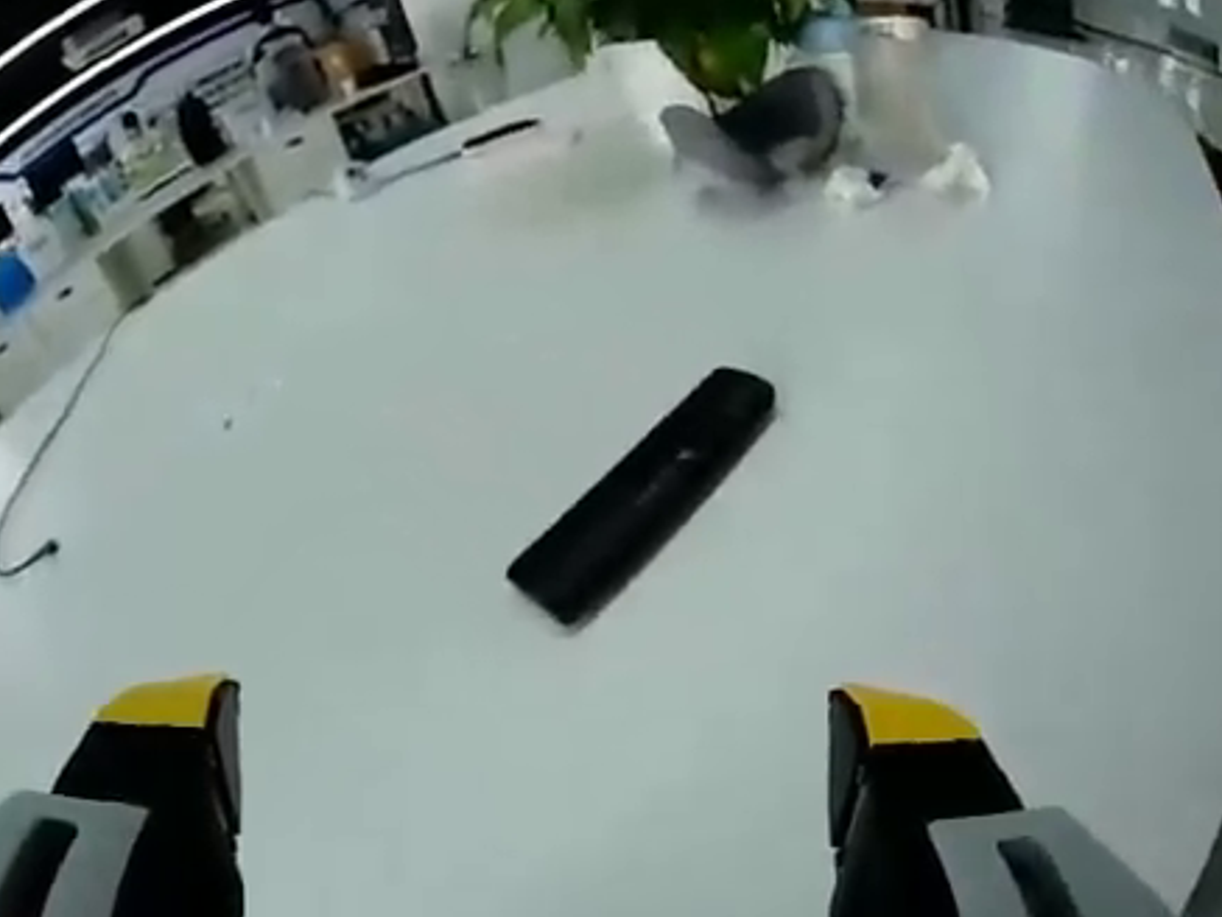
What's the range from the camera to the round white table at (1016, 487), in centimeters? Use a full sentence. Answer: Relative to the camera, the round white table at (1016, 487) sits at a depth of 19.3 cm.
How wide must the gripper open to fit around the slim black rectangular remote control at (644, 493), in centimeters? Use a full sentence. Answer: From the image, the width of the slim black rectangular remote control at (644, 493) is estimated at 4.0 cm.
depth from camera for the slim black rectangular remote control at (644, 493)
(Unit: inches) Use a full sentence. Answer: From the viewpoint of this photo, the slim black rectangular remote control at (644, 493) is 9.7 in away.
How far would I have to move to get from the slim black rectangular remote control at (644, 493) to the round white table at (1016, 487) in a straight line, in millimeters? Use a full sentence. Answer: The actual distance between the slim black rectangular remote control at (644, 493) and the round white table at (1016, 487) is close to 169 mm.
